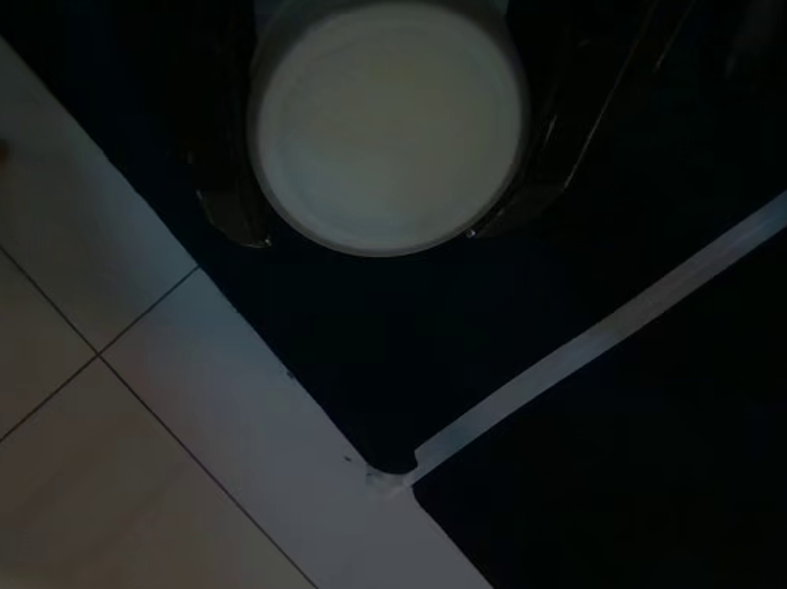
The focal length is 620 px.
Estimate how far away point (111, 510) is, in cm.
89.3
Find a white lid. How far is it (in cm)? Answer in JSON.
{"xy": [388, 131], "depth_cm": 7.0}
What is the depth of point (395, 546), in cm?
85.1
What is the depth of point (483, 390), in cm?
77.0
